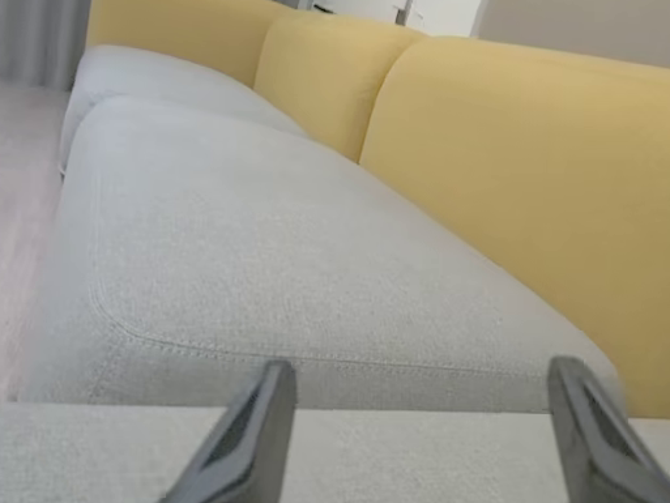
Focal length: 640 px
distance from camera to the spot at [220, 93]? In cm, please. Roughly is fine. Roughly 186 centimeters
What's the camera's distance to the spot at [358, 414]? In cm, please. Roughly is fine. Roughly 36 centimeters
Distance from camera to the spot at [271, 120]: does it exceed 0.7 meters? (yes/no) Yes
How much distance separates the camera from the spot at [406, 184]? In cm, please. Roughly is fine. Roughly 134 centimeters
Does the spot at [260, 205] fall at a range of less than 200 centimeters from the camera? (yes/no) Yes
